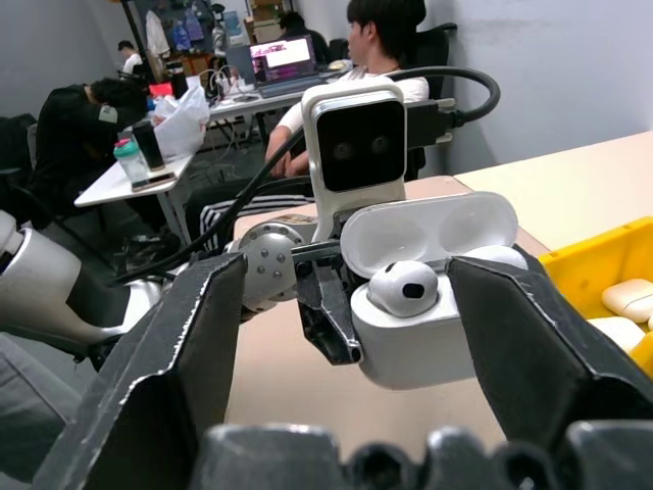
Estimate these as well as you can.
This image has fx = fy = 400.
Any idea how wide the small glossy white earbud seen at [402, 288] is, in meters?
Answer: 0.020 m
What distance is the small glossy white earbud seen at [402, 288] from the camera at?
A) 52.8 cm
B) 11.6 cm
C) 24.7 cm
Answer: B)
